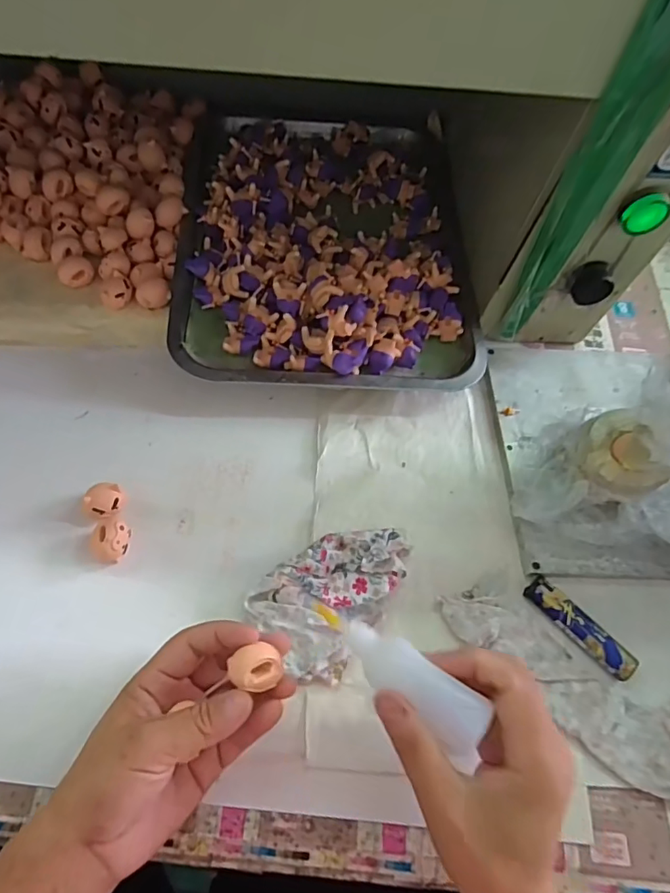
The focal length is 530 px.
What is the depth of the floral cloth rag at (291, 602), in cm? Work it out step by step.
Edges: (388, 528), (289, 675)
Physical size: about 12.3 cm
Apparent size = sqrt((388 - 289)^2 + (675 - 528)^2) = 177 px
Depth = focal length * physical size / apparent size = 530 * 12.3 / 177 = 36.8 cm
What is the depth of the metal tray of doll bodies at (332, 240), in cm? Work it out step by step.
Edges: (168, 314), (478, 314)
Physical size: about 29.1 cm
Apparent size = 478 - 168 = 310 px
Depth = focal length * physical size / apparent size = 530 * 29.1 / 310 = 49.8 cm
